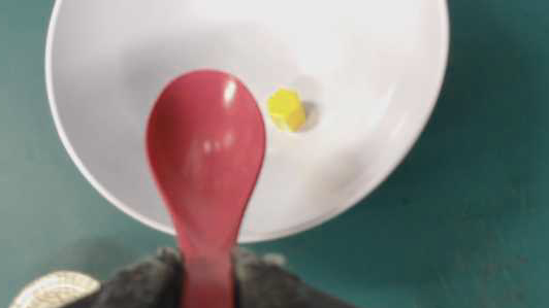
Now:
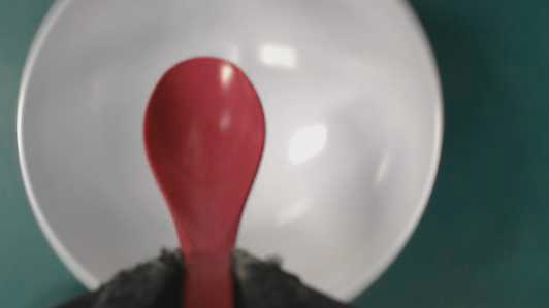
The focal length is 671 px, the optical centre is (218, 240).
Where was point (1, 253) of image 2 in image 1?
[22, 210]
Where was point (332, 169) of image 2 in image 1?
[345, 116]
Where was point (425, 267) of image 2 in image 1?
[439, 221]
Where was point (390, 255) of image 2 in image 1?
[396, 157]
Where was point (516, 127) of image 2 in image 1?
[527, 85]
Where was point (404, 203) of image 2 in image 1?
[411, 115]
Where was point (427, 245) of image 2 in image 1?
[441, 200]
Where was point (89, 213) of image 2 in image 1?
[107, 142]
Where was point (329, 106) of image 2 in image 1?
[344, 59]
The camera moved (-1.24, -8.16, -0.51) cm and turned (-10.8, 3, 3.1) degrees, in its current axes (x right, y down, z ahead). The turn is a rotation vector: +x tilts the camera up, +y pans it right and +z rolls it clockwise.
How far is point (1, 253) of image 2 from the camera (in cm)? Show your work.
Same point in image 1: (22, 210)
Lens distortion: small
Corrected for the turn = (22, 210) rotated by (10.8, -3, -3.1) degrees = (-27, 91)
Disparity in y = 91 - 253 = -162 px
Pixels from centre = 91 - 240 = -149 px
Depth = (focal length * move down - pixels from centre * move ahead) / disparity = (671 * (-8.16) - (-149) * (-0.51)) / (-162) = (-5475.36 - 75.99) / (-162) = -5551.35 / (-162) = 34.3 cm
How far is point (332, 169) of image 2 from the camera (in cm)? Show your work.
Same point in image 1: (345, 116)
Lens distortion: small
Corrected for the turn = (345, 116) rotated by (10.8, -3, -3.1) degrees = (304, -26)
Disparity in y = -26 - 169 = -195 px
Pixels from centre = -26 - 240 = -266 px
Depth = (focal length * move down - pixels from centre * move ahead) / disparity = (671 * (-8.16) - (-266) * (-0.51)) / (-195) = (-5475.36 - 135.66) / (-195) = -5611.02 / (-195) = 28.8 cm
